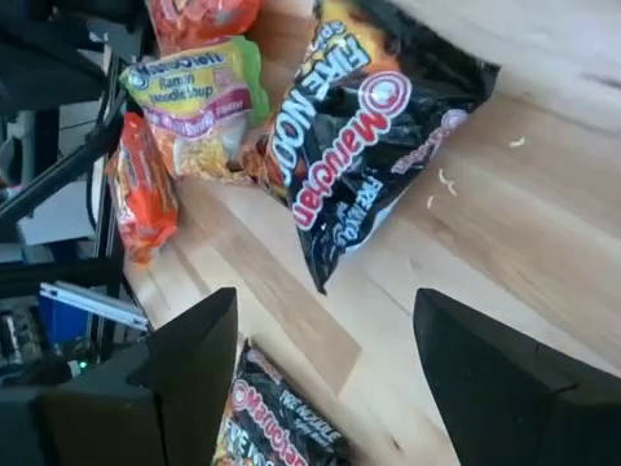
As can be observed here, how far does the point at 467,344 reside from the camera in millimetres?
80

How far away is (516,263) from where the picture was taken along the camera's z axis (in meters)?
0.20

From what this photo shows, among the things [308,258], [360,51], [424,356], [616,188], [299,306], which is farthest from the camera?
[299,306]

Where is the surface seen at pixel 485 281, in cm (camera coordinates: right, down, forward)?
(8.6, 2.4, 21.0)

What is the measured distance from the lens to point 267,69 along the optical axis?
0.33 m

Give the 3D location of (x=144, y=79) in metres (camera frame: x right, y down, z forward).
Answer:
(-0.132, -0.121, 0.325)

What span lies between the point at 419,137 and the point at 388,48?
0.04m

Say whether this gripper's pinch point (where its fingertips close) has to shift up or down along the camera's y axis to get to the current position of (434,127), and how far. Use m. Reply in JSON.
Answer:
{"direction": "up", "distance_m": 0.068}

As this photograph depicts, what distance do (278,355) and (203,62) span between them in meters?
0.23

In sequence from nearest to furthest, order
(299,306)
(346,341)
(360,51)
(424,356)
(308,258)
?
(424,356), (360,51), (308,258), (346,341), (299,306)

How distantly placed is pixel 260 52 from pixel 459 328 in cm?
30.7

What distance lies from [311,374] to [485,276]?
15.9cm

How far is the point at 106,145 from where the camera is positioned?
47.2cm

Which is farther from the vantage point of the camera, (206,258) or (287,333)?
(206,258)

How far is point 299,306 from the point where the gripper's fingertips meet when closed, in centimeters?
21.2

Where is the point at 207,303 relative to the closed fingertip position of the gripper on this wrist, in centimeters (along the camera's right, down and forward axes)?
(-2.9, -0.4, -1.5)

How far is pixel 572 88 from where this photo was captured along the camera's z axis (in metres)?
0.18

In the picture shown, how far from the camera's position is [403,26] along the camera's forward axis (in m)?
0.21

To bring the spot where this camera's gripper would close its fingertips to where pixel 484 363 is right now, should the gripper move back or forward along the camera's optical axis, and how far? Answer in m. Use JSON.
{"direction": "back", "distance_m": 0.034}

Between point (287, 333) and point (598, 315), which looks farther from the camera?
point (287, 333)

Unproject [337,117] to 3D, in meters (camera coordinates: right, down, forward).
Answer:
(0.013, -0.057, 0.206)

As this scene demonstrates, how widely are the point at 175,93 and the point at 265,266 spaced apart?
15.4 cm

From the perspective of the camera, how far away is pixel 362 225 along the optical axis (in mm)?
228

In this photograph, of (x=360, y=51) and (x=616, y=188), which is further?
(x=360, y=51)

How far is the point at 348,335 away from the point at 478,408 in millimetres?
207

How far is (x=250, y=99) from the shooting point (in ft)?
0.94

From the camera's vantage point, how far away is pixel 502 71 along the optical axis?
0.647 feet
